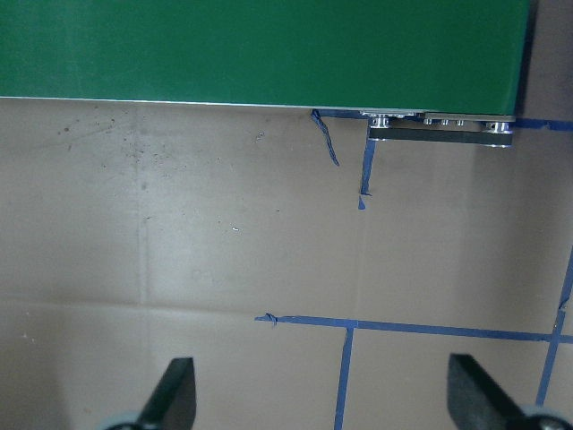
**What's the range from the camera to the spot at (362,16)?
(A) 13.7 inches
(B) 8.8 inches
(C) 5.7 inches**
A

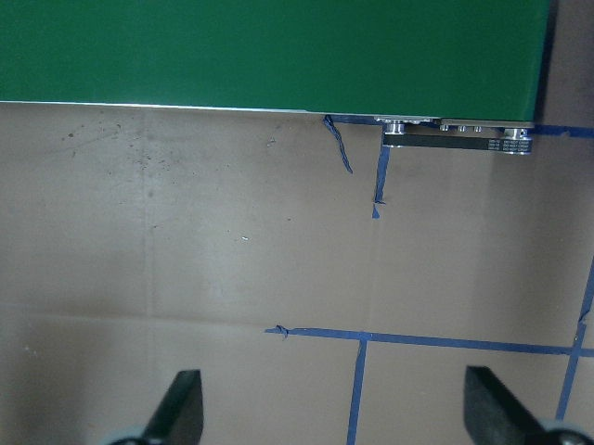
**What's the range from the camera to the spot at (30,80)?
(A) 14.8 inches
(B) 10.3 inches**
A

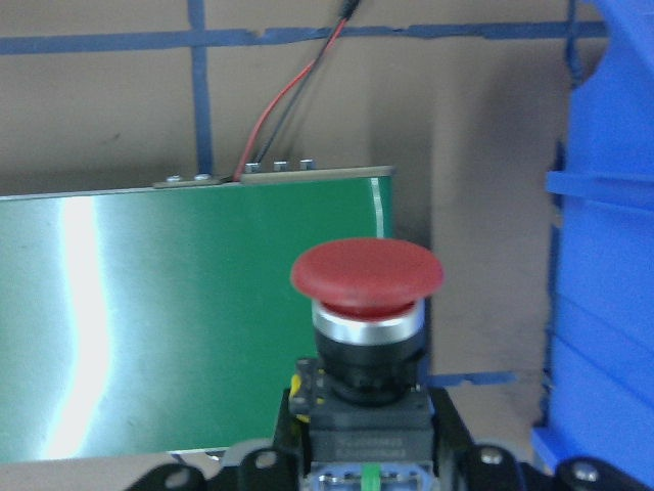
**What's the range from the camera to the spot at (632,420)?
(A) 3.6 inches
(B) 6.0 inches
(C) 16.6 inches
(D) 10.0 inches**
D

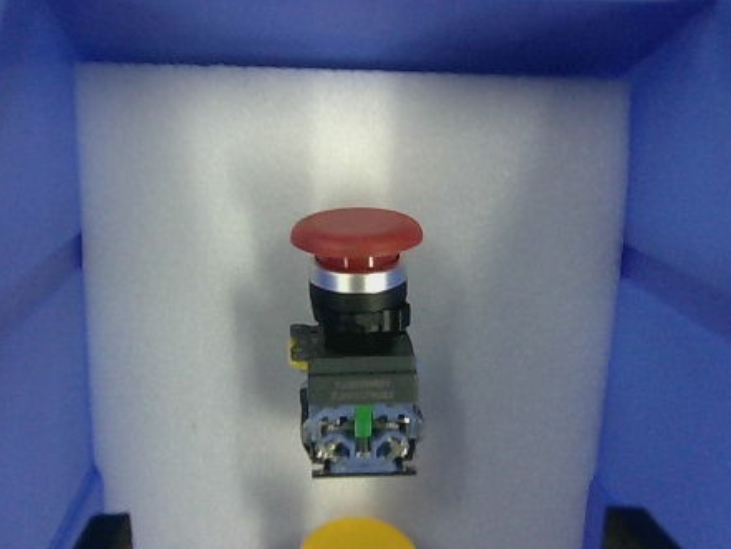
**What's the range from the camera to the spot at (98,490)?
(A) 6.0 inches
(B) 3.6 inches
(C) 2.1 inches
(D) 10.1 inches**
D

